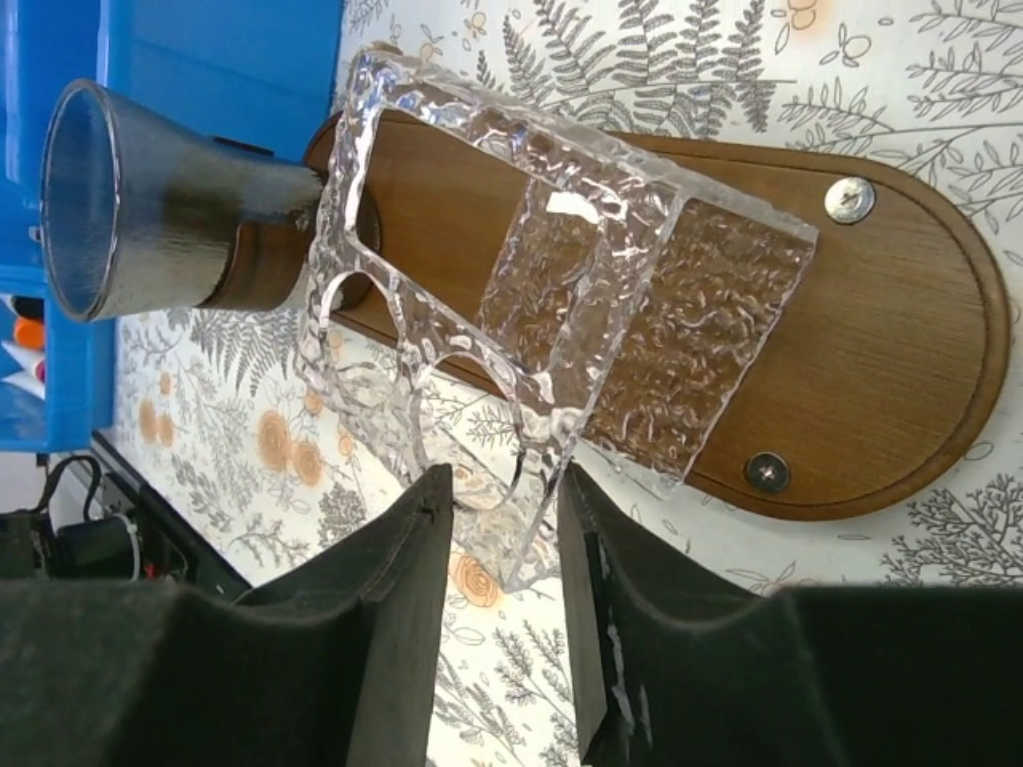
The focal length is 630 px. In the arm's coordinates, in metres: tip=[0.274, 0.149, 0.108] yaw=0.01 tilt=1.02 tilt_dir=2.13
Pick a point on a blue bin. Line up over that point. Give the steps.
Blue bin: pixel (240, 71)
Going straight down, the gripper lands at: (634, 442)
Gap right in the image ≈ -0.203 m
Gap up in the image ≈ 0.164 m
Image right, in the arm's axes = (cos(yaw), sin(yaw)) = (cos(0.01), sin(0.01)) = (1.000, 0.010)
Image up, in the arm's axes = (-sin(yaw), cos(yaw)) = (-0.010, 1.000)
Move = gap right × image right + gap up × image up = -0.203 × (1.000, 0.010) + 0.164 × (-0.010, 1.000) = (-0.205, 0.162) m
Target = tip + move = (0.274, 0.149) + (-0.205, 0.162) = (0.069, 0.311) m
Length of the move = √((-0.205)² + 0.162²) = 0.261 m
Lined up before moving (within 0.02 m)? 0.261 ≥ 0.02, so no
